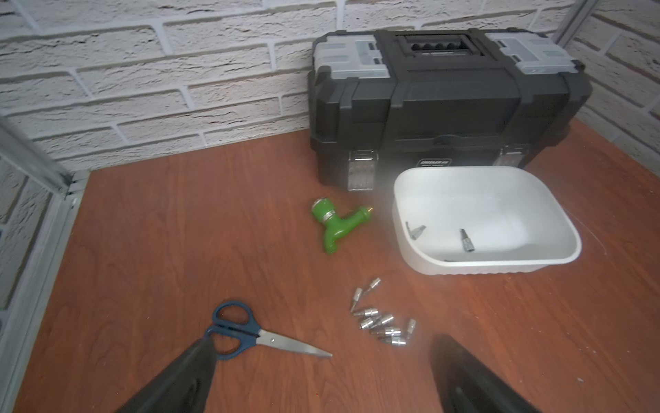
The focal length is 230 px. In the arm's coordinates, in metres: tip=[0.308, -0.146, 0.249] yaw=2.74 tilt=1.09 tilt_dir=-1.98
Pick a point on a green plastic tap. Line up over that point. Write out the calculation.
Green plastic tap: pixel (338, 227)
Going straight down, the gripper lands at: (323, 373)
Error right in the image ≈ 0.022 m
Error up in the image ≈ 0.184 m
Image right, in the arm's axes = (cos(yaw), sin(yaw)) = (cos(2.74), sin(2.74)) = (-0.920, 0.391)
Image up, in the arm's axes = (-sin(yaw), cos(yaw)) = (-0.391, -0.920)
Move = error right · image right + error up · image up = 0.022 · (-0.920, 0.391) + 0.184 · (-0.391, -0.920) = (-0.092, -0.161) m
New position = tip + move = (0.308, -0.146) + (-0.092, -0.161) = (0.216, -0.307) m
Length of the move = √((-0.092)² + (-0.161)²) = 0.185 m
Lined up before moving (within 0.02 m)? 0.185 ≥ 0.02, so no
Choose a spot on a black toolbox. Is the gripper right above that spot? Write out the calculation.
Black toolbox: pixel (457, 98)
Going straight down, the gripper lands at: (323, 373)
Error right in the image ≈ 0.183 m
Error up in the image ≈ 0.292 m
Image right, in the arm's axes = (cos(yaw), sin(yaw)) = (cos(2.74), sin(2.74)) = (-0.920, 0.391)
Image up, in the arm's axes = (-sin(yaw), cos(yaw)) = (-0.391, -0.920)
Move = error right · image right + error up · image up = 0.183 · (-0.920, 0.391) + 0.292 · (-0.391, -0.920) = (-0.283, -0.197) m
New position = tip + move = (0.308, -0.146) + (-0.283, -0.197) = (0.025, -0.343) m
Length of the move = √((-0.283)² + (-0.197)²) = 0.345 m
Lined up (within 0.02 m)? 0.345 ≥ 0.02, so no
